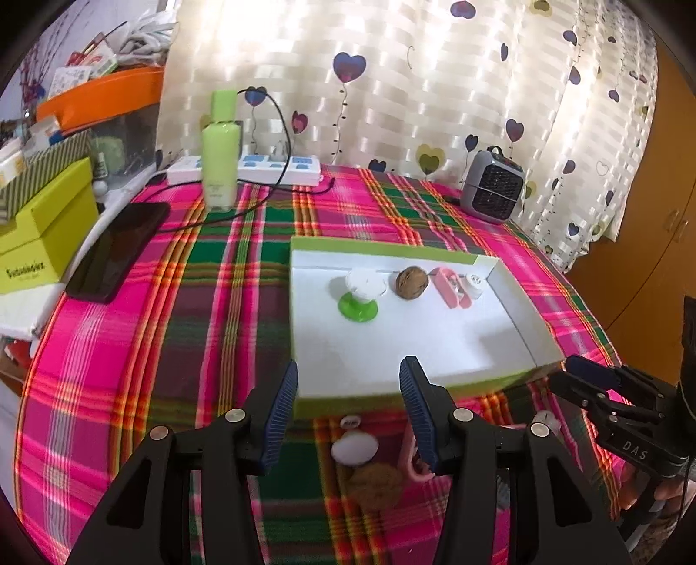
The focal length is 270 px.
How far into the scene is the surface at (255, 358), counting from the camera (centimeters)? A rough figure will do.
About 17 cm.
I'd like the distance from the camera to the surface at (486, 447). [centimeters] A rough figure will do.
About 6 cm.
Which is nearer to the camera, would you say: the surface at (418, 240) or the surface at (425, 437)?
The surface at (425, 437).
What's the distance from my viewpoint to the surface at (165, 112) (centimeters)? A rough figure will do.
About 32 cm.
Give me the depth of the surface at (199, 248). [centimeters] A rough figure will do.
About 24 cm.
